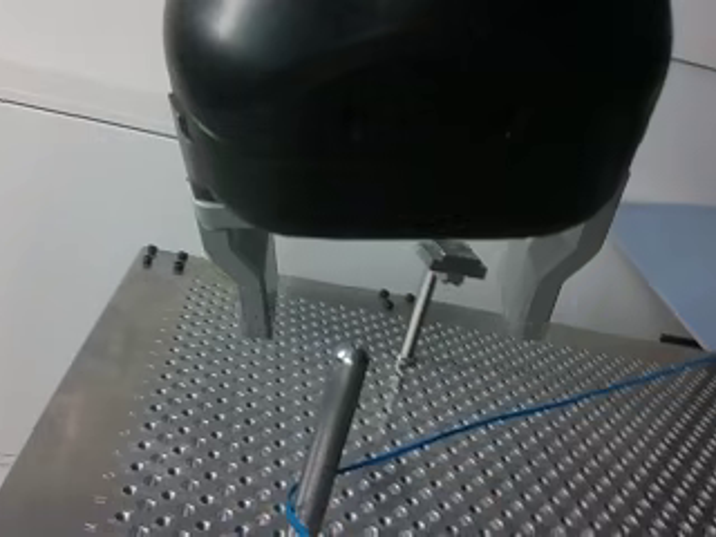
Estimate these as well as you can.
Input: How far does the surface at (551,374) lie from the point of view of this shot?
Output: Approximately 63.1 centimetres.
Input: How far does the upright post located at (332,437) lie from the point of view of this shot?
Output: Approximately 21.9 centimetres.
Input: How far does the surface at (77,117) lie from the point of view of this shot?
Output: Approximately 104.9 centimetres.
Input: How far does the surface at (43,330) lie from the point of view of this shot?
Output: Approximately 117.5 centimetres.
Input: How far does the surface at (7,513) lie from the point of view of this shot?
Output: Approximately 31.9 centimetres.
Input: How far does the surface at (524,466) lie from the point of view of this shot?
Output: Approximately 47.1 centimetres.
